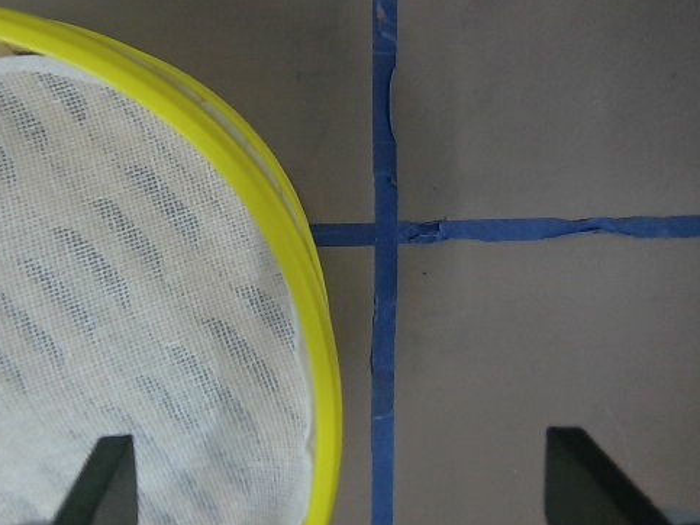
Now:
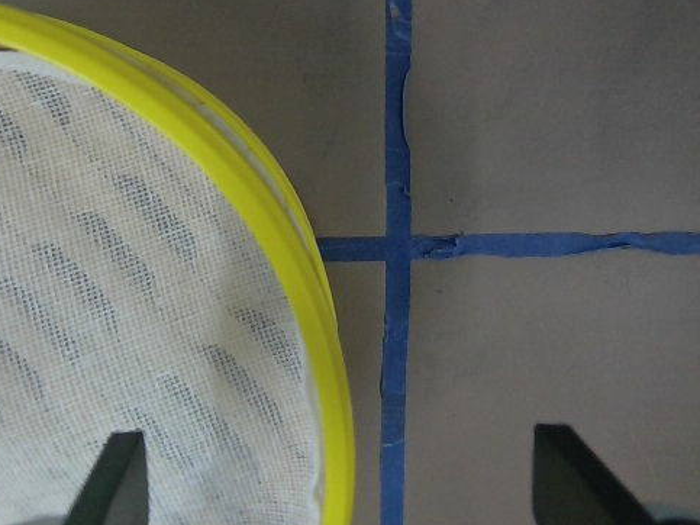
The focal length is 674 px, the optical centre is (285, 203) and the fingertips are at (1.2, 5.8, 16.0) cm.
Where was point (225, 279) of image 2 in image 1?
[226, 258]
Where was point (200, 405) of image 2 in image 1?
[205, 371]
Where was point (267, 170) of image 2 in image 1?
[263, 160]
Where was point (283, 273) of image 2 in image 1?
[278, 252]
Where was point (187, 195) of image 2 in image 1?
[192, 182]
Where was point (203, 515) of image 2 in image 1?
[208, 472]
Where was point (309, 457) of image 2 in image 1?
[303, 417]
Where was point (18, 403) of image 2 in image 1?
[42, 370]
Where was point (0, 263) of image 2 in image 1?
[25, 244]
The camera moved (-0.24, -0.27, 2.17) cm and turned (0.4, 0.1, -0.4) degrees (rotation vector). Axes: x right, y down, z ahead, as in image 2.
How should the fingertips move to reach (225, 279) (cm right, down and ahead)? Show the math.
In image 1: (226, 258)
Lens distortion: small
With the camera's turn undone = (226, 258) rotated by (-0.4, -0.1, 0.4) degrees = (224, 262)
Disparity in y = 262 - 279 = -17 px
Pixels from centre = 262 - 203 = 59 px
Depth = (focal length · move down - pixels from centre · move ahead) / disparity = (674 · (-0.27) - 59 · 2.17) / (-17) = (-181.98 - 128.03) / (-17) = -310.01 / (-17) = 18.2 cm
Right of the camera = (x - centre x) · depth / focal length = (225 - 285) · 18.2 / 674 = -1.6 cm
Down from the camera = (y - centre y) · depth / focal length = (279 - 203) · 18.2 / 674 = 2.1 cm
From the fingertips = (right, down, depth) - fingertips = (-1.6, 2.1, 18.2) - (1.2, 5.8, 16.0) = (-2.8, -3.7, 2.2) cm
Would the fingertips close on that exact spot? no
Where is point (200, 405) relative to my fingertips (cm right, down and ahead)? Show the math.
In image 1: (205, 371)
Lens distortion: small
With the camera's turn undone = (205, 371) rotated by (-0.4, -0.1, 0.4) degrees = (202, 375)
Disparity in y = 375 - 405 = -30 px
Pixels from centre = 375 - 203 = 172 px
Depth = (focal length · move down - pixels from centre · move ahead) / disparity = (674 · (-0.27) - 172 · 2.17) / (-30) = (-181.98 - 373.24) / (-30) = -555.22 / (-30) = 18.5 cm
Right of the camera = (x - centre x) · depth / focal length = (200 - 285) · 18.5 / 674 = -2.3 cm
Down from the camera = (y - centre y) · depth / focal length = (405 - 203) · 18.5 / 674 = 5.5 cm
From the fingertips = (right, down, depth) - fingertips = (-2.3, 5.5, 18.5) - (1.2, 5.8, 16.0) = (-3.5, -0.3, 2.5) cm
Would the fingertips close on that exact spot? no
